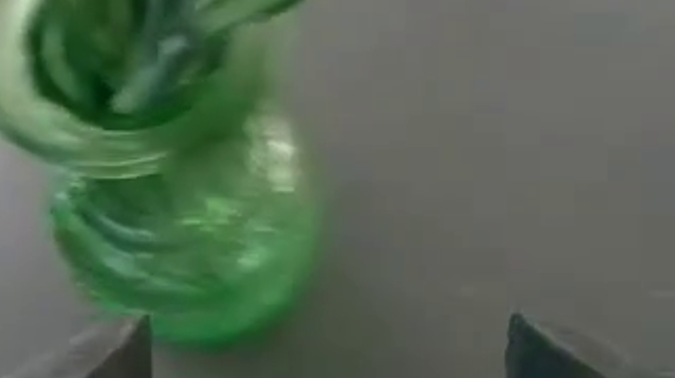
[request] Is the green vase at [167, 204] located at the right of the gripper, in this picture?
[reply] no
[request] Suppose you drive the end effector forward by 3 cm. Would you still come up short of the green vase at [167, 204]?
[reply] yes
